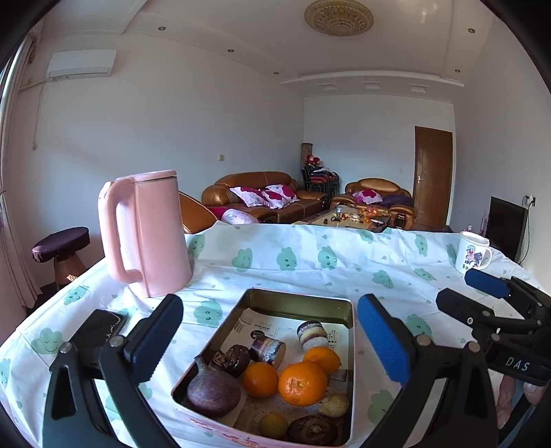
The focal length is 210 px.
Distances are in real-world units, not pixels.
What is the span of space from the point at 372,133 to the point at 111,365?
4.840 meters

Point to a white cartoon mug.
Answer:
(472,250)

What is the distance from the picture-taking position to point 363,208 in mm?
2357

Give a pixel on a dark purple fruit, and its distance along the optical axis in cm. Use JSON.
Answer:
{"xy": [214, 393], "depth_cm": 13.0}

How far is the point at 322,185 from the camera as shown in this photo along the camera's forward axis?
4089 mm

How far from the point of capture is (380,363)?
197 mm

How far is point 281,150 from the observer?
4.021m

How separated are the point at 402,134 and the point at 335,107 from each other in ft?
5.366

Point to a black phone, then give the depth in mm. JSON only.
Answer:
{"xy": [100, 326], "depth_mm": 220}

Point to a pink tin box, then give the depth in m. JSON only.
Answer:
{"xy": [303, 298], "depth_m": 0.278}

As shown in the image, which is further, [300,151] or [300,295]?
[300,151]

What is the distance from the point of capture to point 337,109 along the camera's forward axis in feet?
13.048

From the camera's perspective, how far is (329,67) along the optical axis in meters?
2.790

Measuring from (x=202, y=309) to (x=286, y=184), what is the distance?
3.569 m

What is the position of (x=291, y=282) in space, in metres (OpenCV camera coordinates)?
(0.041, 0.088, 0.394)

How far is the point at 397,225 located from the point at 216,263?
10.757ft

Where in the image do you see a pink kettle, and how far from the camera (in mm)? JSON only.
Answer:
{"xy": [148, 234], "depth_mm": 306}

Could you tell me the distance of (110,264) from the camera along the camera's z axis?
24.4cm

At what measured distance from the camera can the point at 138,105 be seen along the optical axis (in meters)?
1.691

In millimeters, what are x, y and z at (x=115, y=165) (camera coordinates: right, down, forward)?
(-1624, -739, 1702)

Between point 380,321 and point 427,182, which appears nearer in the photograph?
point 380,321

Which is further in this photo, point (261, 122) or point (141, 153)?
point (261, 122)
